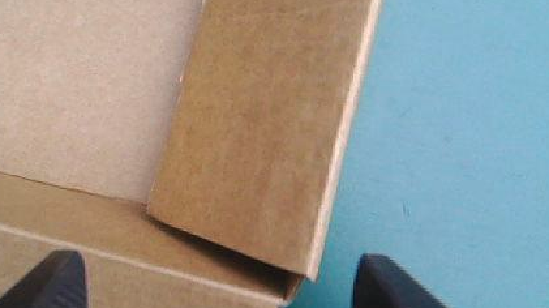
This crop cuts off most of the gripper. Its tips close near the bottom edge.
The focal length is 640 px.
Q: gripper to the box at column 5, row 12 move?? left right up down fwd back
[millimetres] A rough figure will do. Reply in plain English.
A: Estimate: 103 millimeters to the left, 14 millimeters up and 216 millimeters forward.
